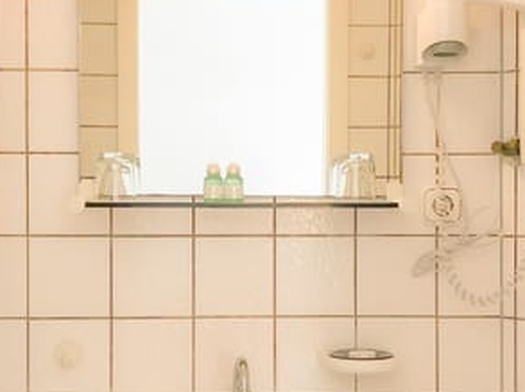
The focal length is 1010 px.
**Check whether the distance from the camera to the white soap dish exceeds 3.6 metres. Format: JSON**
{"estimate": false}

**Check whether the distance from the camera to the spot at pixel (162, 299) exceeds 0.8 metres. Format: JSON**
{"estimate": true}

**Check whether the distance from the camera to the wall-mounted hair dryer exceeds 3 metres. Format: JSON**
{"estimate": false}

